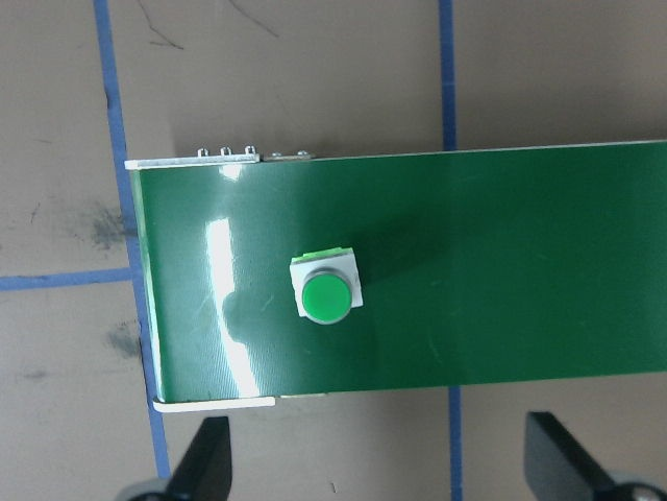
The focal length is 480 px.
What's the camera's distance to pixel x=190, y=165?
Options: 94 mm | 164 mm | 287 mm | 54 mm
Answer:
287 mm
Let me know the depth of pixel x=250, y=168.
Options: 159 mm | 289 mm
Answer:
289 mm
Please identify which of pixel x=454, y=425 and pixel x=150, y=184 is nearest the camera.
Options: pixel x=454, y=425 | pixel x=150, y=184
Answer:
pixel x=150, y=184
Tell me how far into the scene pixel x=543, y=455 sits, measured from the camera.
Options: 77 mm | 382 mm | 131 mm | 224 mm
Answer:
131 mm
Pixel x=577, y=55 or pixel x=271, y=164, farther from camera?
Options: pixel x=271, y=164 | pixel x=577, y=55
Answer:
pixel x=577, y=55
